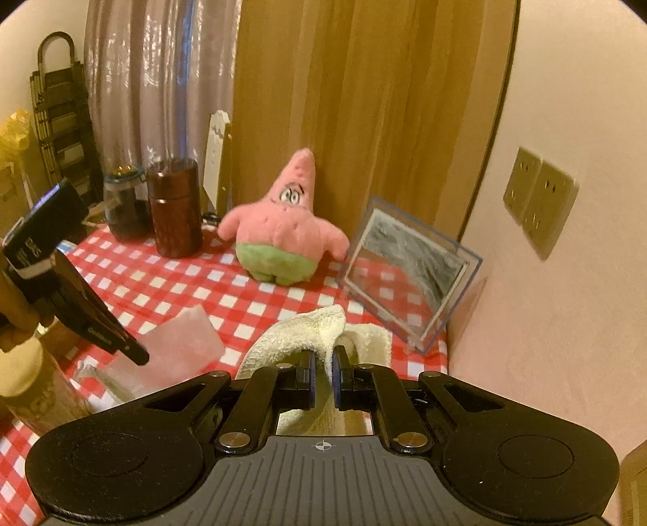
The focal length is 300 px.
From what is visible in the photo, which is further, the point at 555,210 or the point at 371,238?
the point at 371,238

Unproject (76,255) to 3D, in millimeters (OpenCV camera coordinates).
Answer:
(-584, -55, 541)

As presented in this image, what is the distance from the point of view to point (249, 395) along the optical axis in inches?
3.10

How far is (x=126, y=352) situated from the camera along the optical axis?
21.8 cm

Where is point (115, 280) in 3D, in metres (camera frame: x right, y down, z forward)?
(-0.420, 0.004, 0.510)

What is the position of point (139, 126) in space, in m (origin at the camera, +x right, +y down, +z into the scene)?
(-1.172, -0.969, 1.494)

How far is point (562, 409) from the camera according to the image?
16.0cm

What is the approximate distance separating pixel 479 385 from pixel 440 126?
1.401 ft

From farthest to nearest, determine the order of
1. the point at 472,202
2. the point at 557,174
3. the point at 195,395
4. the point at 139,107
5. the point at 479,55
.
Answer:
the point at 139,107, the point at 472,202, the point at 479,55, the point at 557,174, the point at 195,395

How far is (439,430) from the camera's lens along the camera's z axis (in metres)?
0.07

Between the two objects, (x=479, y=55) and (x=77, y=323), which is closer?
(x=77, y=323)

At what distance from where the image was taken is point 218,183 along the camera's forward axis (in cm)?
108.6

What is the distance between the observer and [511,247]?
0.34m

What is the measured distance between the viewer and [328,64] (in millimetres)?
442

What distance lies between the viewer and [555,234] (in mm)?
231

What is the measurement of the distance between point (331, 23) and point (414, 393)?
57.2 cm

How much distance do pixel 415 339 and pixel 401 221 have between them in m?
0.19

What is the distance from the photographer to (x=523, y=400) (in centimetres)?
22.0

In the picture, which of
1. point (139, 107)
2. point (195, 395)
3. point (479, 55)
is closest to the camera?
point (195, 395)

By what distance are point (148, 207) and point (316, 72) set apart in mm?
473

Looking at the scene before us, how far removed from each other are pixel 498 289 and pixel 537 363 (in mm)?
149

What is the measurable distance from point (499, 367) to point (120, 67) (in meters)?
2.26
